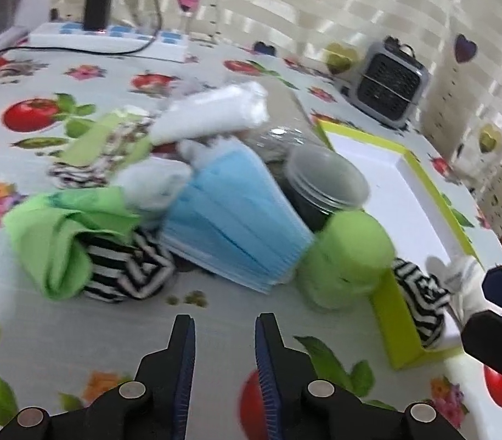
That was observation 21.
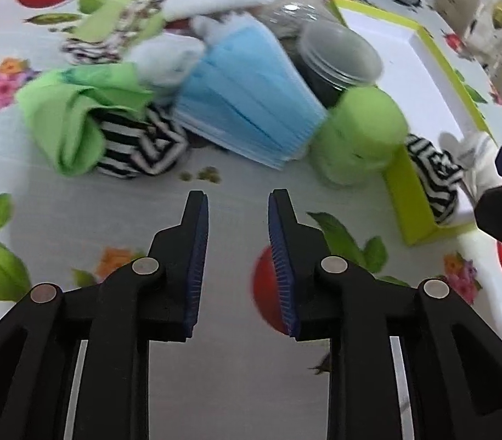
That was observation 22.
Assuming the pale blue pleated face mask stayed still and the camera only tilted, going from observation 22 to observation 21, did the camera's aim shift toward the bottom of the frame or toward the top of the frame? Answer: toward the top of the frame
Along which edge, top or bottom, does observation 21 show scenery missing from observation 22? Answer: top
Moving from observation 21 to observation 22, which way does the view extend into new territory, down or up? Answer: down
